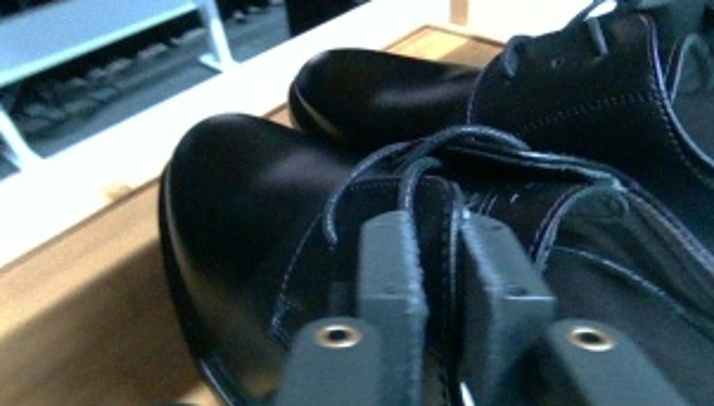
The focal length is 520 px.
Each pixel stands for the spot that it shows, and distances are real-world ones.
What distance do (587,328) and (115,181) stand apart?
0.309m

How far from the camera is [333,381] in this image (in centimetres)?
6.1

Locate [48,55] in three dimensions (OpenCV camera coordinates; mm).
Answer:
(-929, -443, 1607)

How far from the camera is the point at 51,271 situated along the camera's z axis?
26.7 cm

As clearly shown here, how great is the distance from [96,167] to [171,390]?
187 mm

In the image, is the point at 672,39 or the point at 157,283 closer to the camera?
the point at 672,39

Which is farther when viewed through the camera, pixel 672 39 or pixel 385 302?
pixel 672 39

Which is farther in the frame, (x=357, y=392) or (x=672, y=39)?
(x=672, y=39)

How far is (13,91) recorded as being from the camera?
2.145 metres

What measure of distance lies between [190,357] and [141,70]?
88.11 inches

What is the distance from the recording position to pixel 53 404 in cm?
20.8

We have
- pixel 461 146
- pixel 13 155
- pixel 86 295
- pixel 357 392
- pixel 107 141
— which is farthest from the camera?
pixel 13 155

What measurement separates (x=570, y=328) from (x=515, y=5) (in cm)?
45.0

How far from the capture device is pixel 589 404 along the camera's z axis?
5.6 centimetres

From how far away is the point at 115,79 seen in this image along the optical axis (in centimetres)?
215.3

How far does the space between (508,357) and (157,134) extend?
33.2 cm

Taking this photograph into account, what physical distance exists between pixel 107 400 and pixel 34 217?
14.6cm

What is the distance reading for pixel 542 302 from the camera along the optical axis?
0.242 feet

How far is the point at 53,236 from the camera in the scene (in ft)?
0.940

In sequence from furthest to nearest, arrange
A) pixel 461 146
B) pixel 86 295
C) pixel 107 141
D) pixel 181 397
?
pixel 107 141, pixel 86 295, pixel 181 397, pixel 461 146

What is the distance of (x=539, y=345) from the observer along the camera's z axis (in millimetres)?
72

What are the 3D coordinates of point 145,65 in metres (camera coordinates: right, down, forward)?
(-0.884, -0.577, 2.221)

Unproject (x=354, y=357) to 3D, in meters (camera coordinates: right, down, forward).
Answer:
(0.000, 0.020, 0.066)
